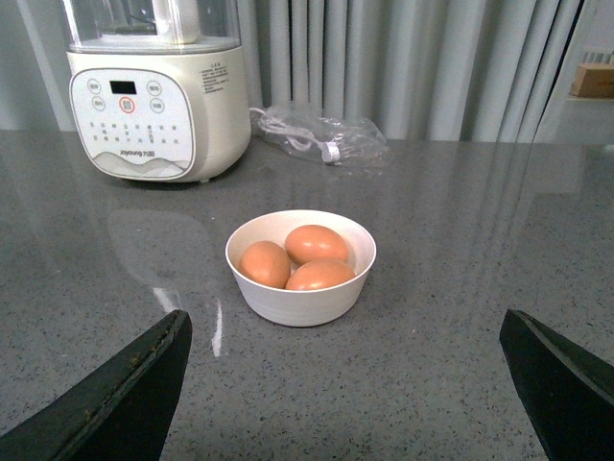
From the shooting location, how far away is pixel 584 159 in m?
0.618

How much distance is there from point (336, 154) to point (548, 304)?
0.361 meters

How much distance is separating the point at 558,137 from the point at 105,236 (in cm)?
78.2

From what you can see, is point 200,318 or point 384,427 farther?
point 200,318

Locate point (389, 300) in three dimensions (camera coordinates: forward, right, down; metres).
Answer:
(0.320, 0.068, 0.054)

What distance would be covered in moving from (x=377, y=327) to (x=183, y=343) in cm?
21.7

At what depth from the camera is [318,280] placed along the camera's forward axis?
27.3cm

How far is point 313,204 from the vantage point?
47.9 centimetres

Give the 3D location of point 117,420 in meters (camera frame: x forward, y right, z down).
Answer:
(0.070, -0.035, 0.034)

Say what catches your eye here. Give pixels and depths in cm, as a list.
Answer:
- round white bowl (302,299): 26.0 cm

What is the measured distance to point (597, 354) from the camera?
0.884ft

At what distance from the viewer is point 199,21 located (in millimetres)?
438

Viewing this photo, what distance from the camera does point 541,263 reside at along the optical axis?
14.46 inches

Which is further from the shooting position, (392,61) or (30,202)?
(392,61)

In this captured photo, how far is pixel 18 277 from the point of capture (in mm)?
345

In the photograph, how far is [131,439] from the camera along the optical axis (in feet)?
0.245

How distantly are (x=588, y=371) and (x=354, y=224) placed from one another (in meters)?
0.263

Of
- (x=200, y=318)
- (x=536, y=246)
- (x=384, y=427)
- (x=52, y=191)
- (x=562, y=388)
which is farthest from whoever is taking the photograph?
(x=52, y=191)
